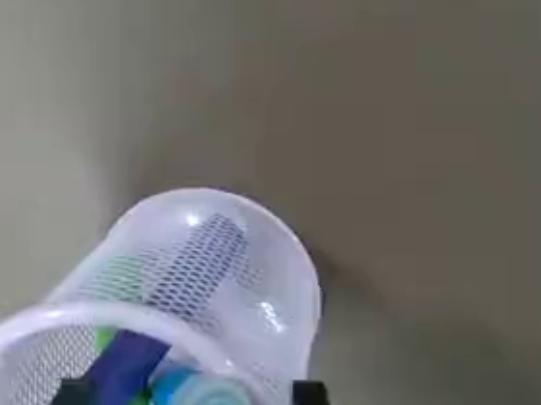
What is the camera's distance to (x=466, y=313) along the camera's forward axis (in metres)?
0.258

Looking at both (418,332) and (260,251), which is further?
(418,332)

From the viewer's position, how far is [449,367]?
26.6 cm

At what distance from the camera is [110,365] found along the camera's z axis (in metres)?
0.191

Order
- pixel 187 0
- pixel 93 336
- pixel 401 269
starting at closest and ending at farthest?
pixel 93 336, pixel 187 0, pixel 401 269

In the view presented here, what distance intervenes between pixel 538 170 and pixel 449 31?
52mm

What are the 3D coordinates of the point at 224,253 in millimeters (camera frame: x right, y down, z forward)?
(-13, 14, 212)

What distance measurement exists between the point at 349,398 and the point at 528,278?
0.252 ft

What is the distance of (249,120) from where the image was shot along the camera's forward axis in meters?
0.245

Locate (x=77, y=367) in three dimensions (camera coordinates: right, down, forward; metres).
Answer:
(-0.055, 0.047, 0.212)

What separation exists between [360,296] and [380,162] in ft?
0.158

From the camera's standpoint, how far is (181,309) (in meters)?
0.175

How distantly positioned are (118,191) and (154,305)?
9.5cm

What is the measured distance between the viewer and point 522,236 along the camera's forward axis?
0.246m

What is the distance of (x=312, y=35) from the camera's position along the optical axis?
0.765ft

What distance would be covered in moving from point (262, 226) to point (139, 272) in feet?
0.211

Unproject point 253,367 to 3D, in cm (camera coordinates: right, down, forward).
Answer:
(-0.4, 3.7, 17.2)

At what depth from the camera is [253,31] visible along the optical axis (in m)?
0.236

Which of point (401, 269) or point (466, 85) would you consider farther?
point (401, 269)

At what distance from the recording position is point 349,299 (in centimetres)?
26.2

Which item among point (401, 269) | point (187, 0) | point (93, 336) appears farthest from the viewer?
point (401, 269)

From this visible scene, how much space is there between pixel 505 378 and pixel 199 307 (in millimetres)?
134

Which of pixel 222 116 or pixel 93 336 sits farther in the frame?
pixel 222 116
